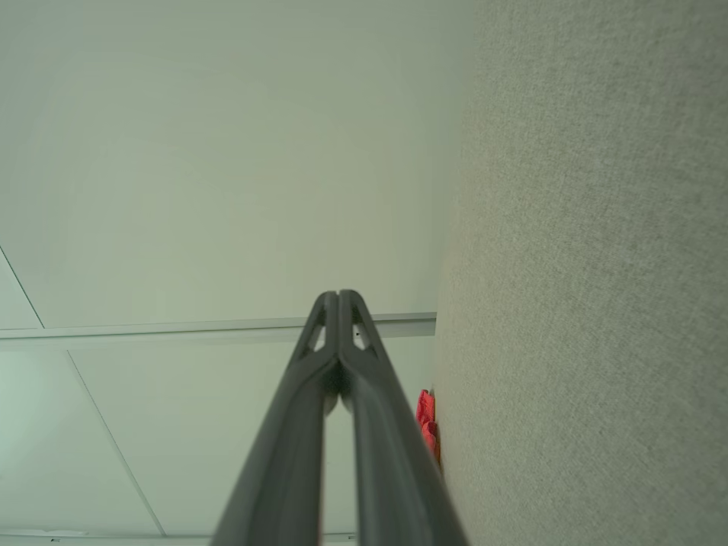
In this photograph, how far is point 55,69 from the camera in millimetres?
567

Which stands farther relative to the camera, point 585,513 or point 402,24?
point 402,24

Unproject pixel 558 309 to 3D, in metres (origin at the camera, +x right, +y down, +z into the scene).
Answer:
(0.099, 0.019, 0.202)

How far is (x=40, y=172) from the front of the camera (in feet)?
2.109

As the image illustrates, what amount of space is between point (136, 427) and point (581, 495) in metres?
1.116

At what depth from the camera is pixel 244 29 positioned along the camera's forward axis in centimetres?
56.7

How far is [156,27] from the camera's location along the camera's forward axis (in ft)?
1.820

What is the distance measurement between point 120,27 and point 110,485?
1.260 meters

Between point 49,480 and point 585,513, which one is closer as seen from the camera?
point 585,513

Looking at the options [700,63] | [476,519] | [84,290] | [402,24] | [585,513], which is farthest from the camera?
[84,290]

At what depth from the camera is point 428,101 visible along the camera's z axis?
648 millimetres

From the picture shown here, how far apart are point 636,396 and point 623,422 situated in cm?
1.6

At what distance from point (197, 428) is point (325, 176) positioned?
77.0cm

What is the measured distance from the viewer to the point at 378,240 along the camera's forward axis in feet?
2.532

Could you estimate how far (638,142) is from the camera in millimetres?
151

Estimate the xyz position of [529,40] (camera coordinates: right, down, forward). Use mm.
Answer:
(96, -136, 224)

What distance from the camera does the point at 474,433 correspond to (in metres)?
0.323

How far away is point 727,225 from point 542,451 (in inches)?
6.08

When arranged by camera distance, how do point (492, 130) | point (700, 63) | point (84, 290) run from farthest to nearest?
point (84, 290) → point (492, 130) → point (700, 63)

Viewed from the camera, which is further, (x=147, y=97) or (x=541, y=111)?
(x=147, y=97)

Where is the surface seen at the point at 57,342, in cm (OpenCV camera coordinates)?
(-72.9, 16.7, 82.1)

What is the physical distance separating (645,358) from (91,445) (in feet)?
4.305

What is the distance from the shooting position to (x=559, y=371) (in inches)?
8.01
